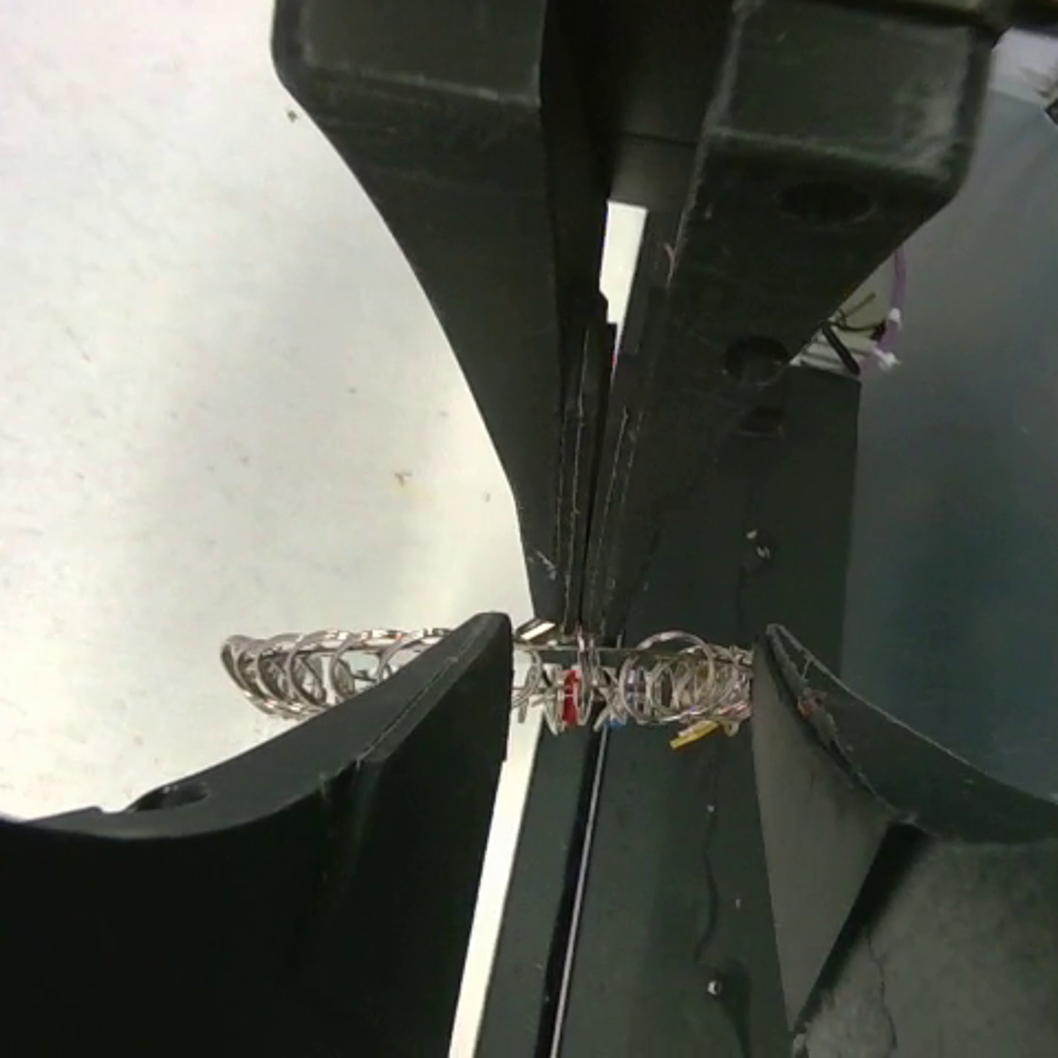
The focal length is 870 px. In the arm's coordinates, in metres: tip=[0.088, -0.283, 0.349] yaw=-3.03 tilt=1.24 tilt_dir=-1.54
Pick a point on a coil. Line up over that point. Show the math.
Coil: pixel (673, 677)
Going straight down, the gripper lands at: (601, 669)
Error right in the image ≈ 0.017 m
Error up in the image ≈ 0.001 m
Image right, in the arm's axes = (cos(yaw), sin(yaw)) = (cos(-3.03), sin(-3.03)) = (-0.994, -0.111)
Image up, in the arm's axes = (-sin(yaw), cos(yaw)) = (0.111, -0.994)
Move = error right * image right + error up * image up = 0.017 * (-0.994, -0.111) + 0.001 * (0.111, -0.994) = (-0.017, -0.003) m
New position = tip + move = (0.088, -0.283) + (-0.017, -0.003) = (0.071, -0.286) m
Length of the move = sqrt((-0.017)^2 + (-0.003)^2) = 0.017 m
Lined up before the move (within 0.02 m)? 0.017 < 0.02, so yes
